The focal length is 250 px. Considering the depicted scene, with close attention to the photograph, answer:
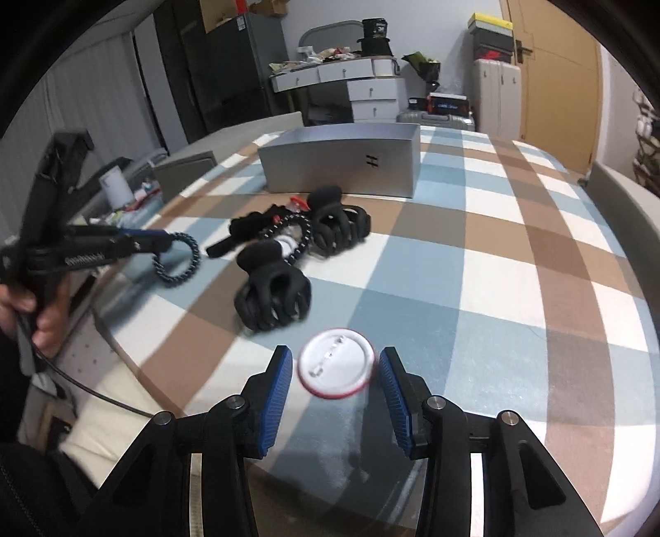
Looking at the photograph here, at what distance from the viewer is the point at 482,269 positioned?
165mm

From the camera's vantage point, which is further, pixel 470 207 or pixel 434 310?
pixel 470 207

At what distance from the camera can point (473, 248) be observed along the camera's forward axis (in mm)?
181

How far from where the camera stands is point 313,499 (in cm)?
8.4

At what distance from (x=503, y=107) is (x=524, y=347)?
1.696 metres

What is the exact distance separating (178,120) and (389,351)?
3241mm

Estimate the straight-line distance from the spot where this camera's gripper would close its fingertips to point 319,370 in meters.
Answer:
0.013

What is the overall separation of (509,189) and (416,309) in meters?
0.233

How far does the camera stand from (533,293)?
142mm

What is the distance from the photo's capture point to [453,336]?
13.3cm

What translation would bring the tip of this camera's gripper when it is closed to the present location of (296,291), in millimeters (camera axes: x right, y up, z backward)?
(-24, 34, -13)

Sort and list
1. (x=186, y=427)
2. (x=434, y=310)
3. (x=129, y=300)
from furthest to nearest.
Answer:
1. (x=129, y=300)
2. (x=434, y=310)
3. (x=186, y=427)

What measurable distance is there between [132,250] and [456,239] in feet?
0.878

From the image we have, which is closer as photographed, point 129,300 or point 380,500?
point 380,500

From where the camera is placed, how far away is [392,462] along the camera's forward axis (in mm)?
93

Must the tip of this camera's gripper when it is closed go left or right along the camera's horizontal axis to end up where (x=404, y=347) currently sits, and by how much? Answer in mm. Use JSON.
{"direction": "right", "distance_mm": 36}

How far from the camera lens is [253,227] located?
223 mm

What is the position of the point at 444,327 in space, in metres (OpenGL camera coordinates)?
(0.063, -0.024, -0.139)

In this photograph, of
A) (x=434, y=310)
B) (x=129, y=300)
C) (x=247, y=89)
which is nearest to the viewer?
(x=434, y=310)

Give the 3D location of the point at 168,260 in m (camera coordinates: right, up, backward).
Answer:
(-0.192, 0.030, -0.243)

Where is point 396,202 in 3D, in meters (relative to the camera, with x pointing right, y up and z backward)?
(0.061, 0.086, -0.244)

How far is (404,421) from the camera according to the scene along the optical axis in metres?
0.068

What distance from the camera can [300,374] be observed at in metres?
0.130

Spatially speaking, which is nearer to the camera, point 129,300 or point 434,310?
point 434,310

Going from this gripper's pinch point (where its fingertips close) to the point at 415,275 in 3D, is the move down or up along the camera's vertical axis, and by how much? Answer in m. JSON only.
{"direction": "up", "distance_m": 0.045}

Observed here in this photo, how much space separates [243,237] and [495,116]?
5.544 feet

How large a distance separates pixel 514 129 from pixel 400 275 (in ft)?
5.595
